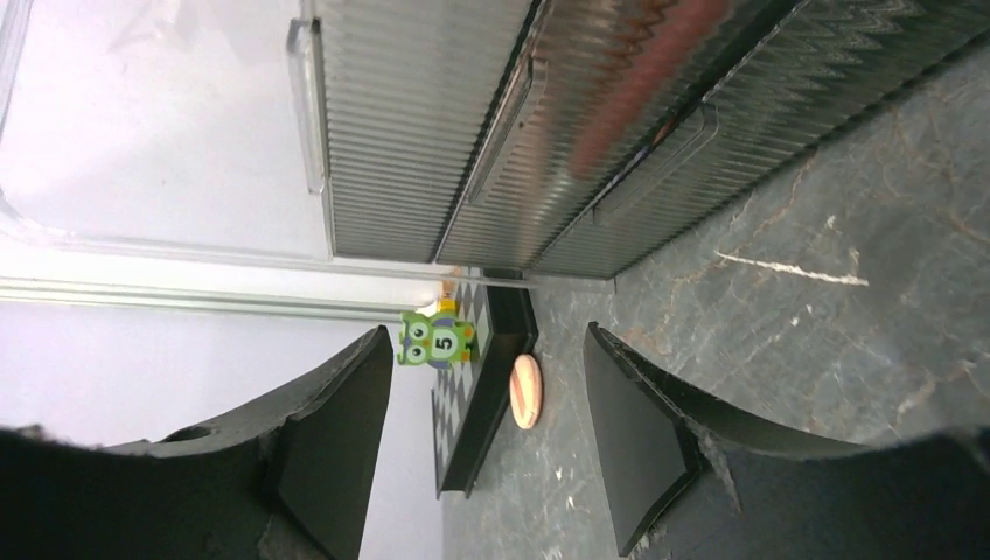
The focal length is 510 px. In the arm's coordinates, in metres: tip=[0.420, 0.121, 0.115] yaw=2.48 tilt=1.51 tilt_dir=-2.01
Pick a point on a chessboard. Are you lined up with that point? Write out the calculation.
Chessboard: pixel (496, 308)
Going straight down, the gripper lands at: (781, 364)
Gap right in the image ≈ -0.245 m
Gap up in the image ≈ 0.117 m
Image right, in the arm's axes = (cos(yaw), sin(yaw)) = (cos(2.48), sin(2.48)) = (-0.789, 0.614)
Image up, in the arm's axes = (-sin(yaw), cos(yaw)) = (-0.614, -0.789)
Move = gap right * image right + gap up * image up = -0.245 * (-0.789, 0.614) + 0.117 * (-0.614, -0.789) = (0.121, -0.243) m
Target = tip + move = (0.420, 0.121) + (0.121, -0.243) = (0.541, -0.122) m
Length of the move = sqrt(0.121^2 + (-0.243)^2) = 0.271 m
Lined up (within 0.02 m)? 0.271 >= 0.02, so no
